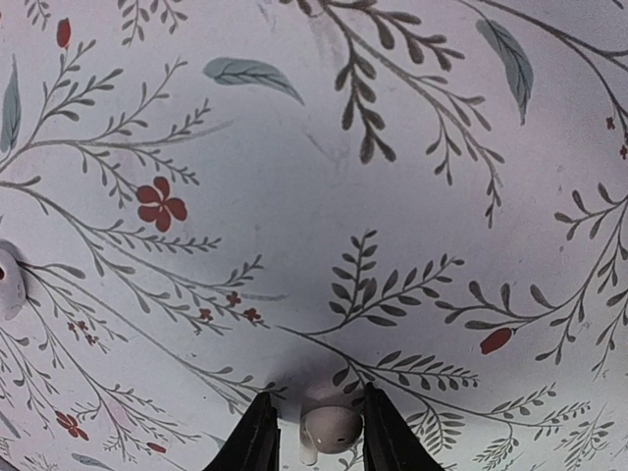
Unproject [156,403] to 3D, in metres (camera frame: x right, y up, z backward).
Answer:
(-0.055, -0.059, -0.098)

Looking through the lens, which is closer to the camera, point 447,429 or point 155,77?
point 155,77

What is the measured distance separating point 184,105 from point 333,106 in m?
0.035

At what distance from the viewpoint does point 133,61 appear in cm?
6.9

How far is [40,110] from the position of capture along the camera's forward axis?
7.2cm

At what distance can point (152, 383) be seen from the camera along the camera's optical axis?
9.5 centimetres

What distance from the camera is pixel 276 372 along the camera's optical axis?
0.299ft

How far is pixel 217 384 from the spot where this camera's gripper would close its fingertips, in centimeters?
3.2

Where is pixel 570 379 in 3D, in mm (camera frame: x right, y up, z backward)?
(95, -54, -92)

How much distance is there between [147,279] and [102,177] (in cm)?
3.1

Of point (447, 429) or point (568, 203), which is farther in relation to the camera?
point (447, 429)

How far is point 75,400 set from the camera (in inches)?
4.00

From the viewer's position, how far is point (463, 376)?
0.090 meters

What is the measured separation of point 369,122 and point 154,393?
4.21 inches

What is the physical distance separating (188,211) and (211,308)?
27mm

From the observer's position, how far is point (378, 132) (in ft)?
0.239

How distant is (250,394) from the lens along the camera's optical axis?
0.094 metres

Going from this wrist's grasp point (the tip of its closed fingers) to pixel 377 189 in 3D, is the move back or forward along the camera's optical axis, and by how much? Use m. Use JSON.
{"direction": "back", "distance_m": 0.017}

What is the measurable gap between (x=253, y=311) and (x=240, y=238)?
2.0 centimetres

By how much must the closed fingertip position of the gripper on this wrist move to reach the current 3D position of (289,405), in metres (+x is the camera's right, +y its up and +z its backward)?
(-0.009, -0.001, -0.001)

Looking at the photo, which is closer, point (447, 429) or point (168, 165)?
point (168, 165)

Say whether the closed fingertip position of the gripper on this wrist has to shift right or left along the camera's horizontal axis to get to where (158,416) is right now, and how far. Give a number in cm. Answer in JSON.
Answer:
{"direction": "left", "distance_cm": 5.8}

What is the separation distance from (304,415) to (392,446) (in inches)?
1.59

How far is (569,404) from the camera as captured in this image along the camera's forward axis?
9.5 cm

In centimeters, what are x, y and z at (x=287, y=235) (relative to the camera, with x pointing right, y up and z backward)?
(-0.7, 0.0, -8.0)
